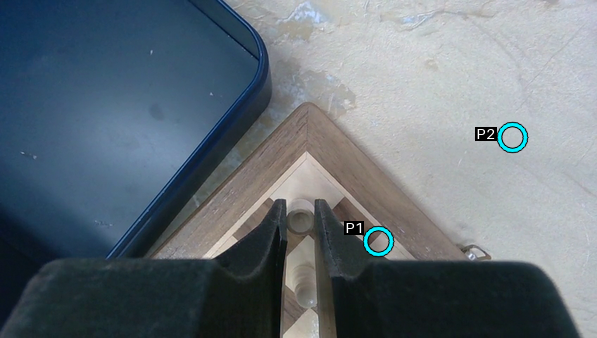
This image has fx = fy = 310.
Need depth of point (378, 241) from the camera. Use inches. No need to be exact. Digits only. 7
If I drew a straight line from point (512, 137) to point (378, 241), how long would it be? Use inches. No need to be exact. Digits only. 5
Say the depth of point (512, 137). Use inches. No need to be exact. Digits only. 8
